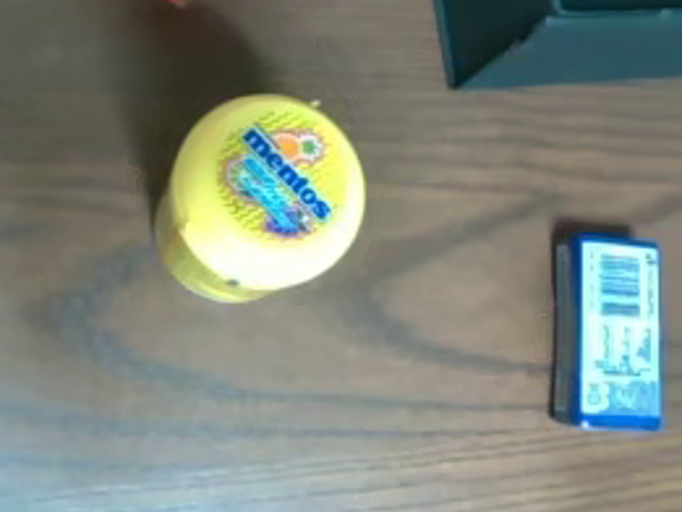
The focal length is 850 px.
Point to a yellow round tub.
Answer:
(259,197)

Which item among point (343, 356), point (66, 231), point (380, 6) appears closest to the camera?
point (66, 231)

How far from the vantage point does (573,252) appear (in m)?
0.35

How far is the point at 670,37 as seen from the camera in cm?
32.7

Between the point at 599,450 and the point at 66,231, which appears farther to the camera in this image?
the point at 599,450

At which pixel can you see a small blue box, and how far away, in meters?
(607, 330), 0.344 meters

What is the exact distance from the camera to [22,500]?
29.4 centimetres

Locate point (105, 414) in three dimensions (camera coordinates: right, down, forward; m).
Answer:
(-0.086, 0.057, 0.306)

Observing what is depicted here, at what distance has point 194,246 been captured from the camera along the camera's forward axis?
0.779 feet

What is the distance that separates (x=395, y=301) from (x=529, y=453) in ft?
0.27

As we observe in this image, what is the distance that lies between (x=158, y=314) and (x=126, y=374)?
25mm

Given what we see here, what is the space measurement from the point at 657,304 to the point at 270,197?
0.19 m

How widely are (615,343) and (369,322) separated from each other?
3.83 inches

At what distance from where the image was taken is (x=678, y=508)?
0.37 metres

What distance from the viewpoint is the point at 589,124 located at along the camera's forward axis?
1.249ft

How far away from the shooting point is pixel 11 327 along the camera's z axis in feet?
0.98

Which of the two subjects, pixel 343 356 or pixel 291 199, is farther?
pixel 343 356

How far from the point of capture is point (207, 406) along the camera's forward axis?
317 millimetres

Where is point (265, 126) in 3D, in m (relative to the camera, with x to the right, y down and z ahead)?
(-0.022, -0.037, 0.240)
